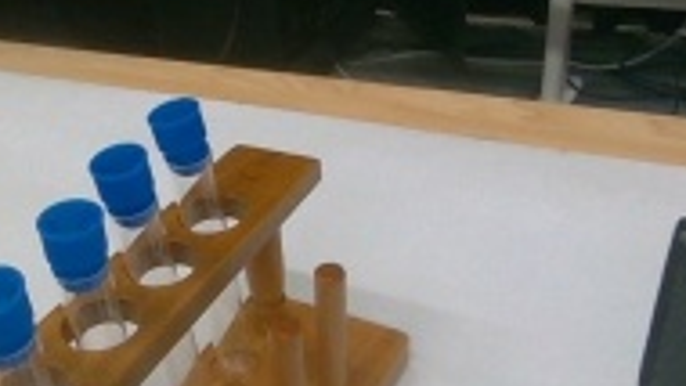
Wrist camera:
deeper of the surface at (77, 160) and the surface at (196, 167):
the surface at (77, 160)
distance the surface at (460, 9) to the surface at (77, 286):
167cm
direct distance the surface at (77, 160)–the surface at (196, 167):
27cm
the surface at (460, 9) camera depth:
177cm
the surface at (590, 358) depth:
32cm
